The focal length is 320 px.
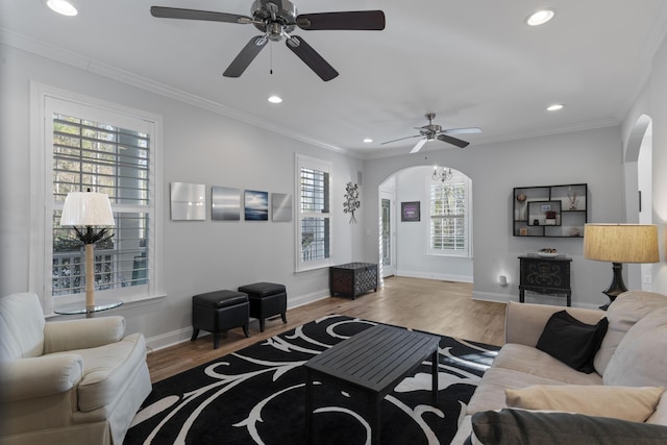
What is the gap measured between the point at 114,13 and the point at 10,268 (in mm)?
2099

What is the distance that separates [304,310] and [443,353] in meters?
2.31

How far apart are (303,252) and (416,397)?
3.29 metres

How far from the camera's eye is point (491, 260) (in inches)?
218

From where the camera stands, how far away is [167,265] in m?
3.50

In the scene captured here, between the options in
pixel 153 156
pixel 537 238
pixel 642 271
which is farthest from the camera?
pixel 537 238

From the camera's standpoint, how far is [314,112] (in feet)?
14.0

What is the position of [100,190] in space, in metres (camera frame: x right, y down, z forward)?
(-2.22, -0.31, 3.03)

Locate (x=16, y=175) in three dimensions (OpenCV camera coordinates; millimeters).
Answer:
(-2517, -372, 2521)

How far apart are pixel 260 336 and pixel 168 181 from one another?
206cm

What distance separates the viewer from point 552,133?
5027mm

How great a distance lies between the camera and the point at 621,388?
3.43 feet

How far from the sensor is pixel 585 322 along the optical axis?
222 cm

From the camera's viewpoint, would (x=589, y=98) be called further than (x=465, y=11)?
Yes

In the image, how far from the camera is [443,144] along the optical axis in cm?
576

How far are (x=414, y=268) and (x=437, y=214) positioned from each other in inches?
58.0

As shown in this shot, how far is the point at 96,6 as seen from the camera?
7.17 ft

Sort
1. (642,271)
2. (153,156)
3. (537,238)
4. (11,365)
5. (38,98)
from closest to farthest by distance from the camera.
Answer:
(11,365), (38,98), (153,156), (642,271), (537,238)

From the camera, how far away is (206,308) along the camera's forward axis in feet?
11.5

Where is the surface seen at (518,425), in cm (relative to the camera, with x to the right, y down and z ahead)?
(43, 48, 75)

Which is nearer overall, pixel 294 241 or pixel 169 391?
pixel 169 391

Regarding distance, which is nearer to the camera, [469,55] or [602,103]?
[469,55]

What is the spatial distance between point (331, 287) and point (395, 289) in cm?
149
